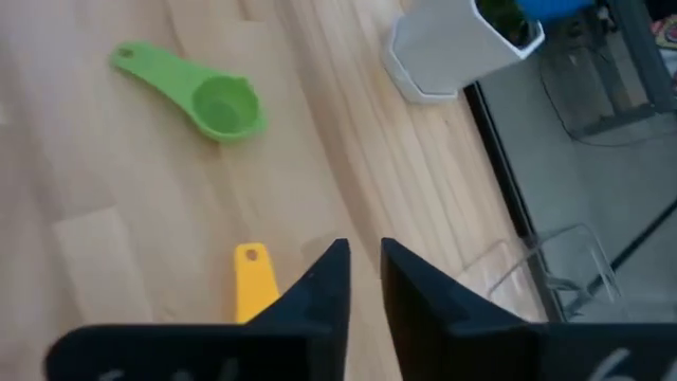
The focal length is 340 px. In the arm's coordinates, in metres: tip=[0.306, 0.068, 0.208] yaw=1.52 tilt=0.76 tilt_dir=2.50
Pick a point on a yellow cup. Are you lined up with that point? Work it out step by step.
Yellow cup: pixel (252, 279)
Spot straight below the gripper: (232, 269)
Gap right in the picture: about 0.015 m
Gap up in the picture: about -0.009 m
Picture right, in the arm's axes = (cos(yaw), sin(yaw)) = (cos(1.52), sin(1.52)) = (0.051, 0.999)
Picture up, in the arm's axes = (-sin(yaw), cos(yaw)) = (-0.999, 0.051)
Move = gap right * picture right + gap up * picture up = 0.015 * (0.051, 0.999) + (-0.009) * (-0.999, 0.051) = (0.010, 0.015) m
Target = tip + move = (0.306, 0.068) + (0.010, 0.015) = (0.316, 0.083) m
Distance to move = sqrt(0.010^2 + 0.015^2) = 0.018 m
Lined up (within 0.02 m)? 0.018 < 0.02, so yes
